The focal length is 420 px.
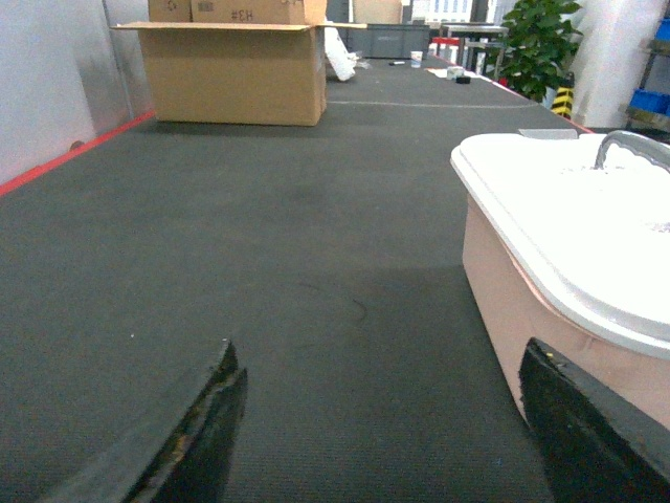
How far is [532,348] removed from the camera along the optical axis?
0.097 meters

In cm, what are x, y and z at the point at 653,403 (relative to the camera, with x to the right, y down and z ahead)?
(18.7, 8.6, 25.3)

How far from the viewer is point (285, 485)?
0.981ft

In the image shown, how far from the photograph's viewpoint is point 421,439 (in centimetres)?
33.0

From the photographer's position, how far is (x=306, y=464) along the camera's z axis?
12.30 inches

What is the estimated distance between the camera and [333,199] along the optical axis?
2.405 ft

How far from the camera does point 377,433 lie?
0.335 metres

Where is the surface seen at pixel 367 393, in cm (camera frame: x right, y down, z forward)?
(2.1, 11.5, 36.7)

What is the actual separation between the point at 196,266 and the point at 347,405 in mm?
288

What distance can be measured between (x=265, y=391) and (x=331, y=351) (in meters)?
0.074

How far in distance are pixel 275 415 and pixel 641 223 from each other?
0.311 meters

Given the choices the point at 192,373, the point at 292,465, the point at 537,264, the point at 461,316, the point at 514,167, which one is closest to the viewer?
the point at 192,373

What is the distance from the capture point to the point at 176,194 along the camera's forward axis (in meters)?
0.748

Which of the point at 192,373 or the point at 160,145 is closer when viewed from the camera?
the point at 192,373

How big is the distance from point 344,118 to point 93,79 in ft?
2.186

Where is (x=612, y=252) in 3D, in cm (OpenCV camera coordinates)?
(16.6, -0.6, 26.0)

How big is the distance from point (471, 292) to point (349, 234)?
0.676 ft

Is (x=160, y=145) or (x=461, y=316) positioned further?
(x=160, y=145)

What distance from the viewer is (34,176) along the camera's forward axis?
0.826 m

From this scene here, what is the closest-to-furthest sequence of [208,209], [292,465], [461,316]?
[292,465], [461,316], [208,209]

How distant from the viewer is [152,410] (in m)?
0.075

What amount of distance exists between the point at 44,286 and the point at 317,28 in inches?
36.28

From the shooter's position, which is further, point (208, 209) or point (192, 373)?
point (208, 209)
